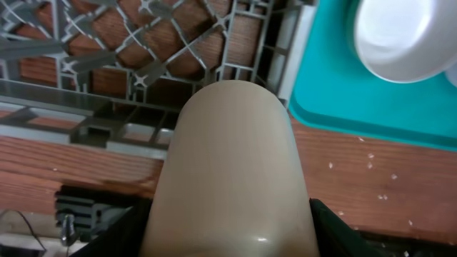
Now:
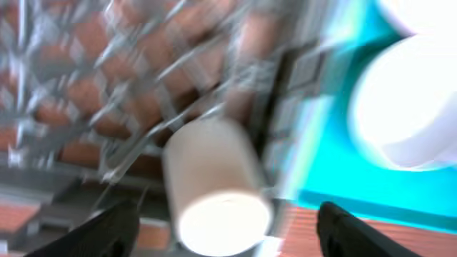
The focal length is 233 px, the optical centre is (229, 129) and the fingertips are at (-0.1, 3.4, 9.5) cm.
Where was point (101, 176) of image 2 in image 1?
[128, 102]
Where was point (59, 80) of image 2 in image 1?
[87, 16]
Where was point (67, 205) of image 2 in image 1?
[105, 118]
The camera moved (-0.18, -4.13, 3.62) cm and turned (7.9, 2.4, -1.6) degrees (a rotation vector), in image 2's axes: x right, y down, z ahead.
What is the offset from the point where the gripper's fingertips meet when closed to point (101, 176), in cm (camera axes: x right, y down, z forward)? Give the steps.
Match in image 1: (128, 102)
Lens distortion: small
With the camera's turn undone = (128, 102) rotated by (-7.9, -2.4, 1.6) degrees = (117, 131)
Disparity in y = 131 - 176 = -45 px
Pixels from centre = 131 - 129 = 2 px
Depth = (focal length · move down - pixels from centre · move ahead) / disparity = (233 · (-4.13) - 2 · 3.62) / (-45) = (-962.29 - 7.24) / (-45) = -969.53 / (-45) = 21.5 cm
Right of the camera ≈ -12.0 cm
Down from the camera ≈ 4.4 cm
Offset = (right, down, depth) - fingertips = (-12.0, 4.4, 21.5) - (-0.1, 3.4, 9.5) = (-11.9, 1.0, 12.0) cm
Between the fingers? no
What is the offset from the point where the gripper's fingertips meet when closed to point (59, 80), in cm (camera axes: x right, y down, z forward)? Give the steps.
Match in image 1: (87, 16)
Lens distortion: small
With the camera's turn undone = (87, 16) rotated by (-7.9, -2.4, 1.6) degrees = (84, 47)
Disparity in y = 47 - 80 = -33 px
Pixels from centre = 47 - 129 = -82 px
Depth = (focal length · move down - pixels from centre · move ahead) / disparity = (233 · (-4.13) - (-82) · 3.62) / (-33) = (-962.29 - (-296.84)) / (-33) = -665.45 / (-33) = 20.2 cm
Right of the camera ≈ -14.9 cm
Down from the camera ≈ -4.3 cm
Offset = (right, down, depth) - fingertips = (-14.9, -4.3, 20.2) - (-0.1, 3.4, 9.5) = (-14.8, -7.7, 10.7) cm
Between the fingers? no
